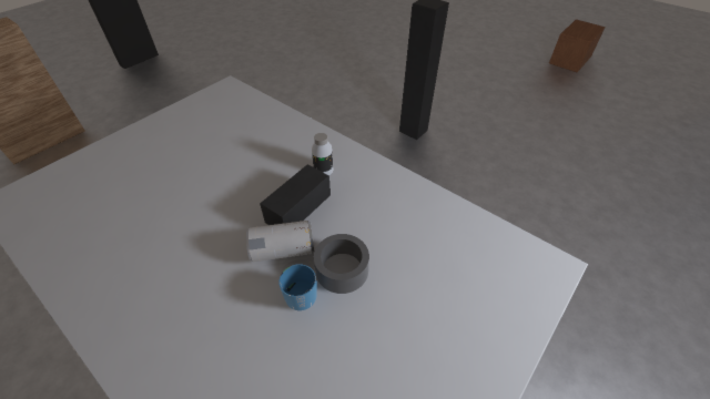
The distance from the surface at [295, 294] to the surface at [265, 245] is 10.5 cm.
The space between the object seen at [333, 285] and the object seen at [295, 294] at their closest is 1.0 cm.
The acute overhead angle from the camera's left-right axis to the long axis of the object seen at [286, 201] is 54°.
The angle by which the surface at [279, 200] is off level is 0°.
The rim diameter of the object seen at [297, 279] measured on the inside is 6.0 cm.
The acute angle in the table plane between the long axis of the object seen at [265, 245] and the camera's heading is 81°.
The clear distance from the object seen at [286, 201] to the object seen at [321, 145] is 3.3 cm.
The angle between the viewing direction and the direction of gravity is 43°.
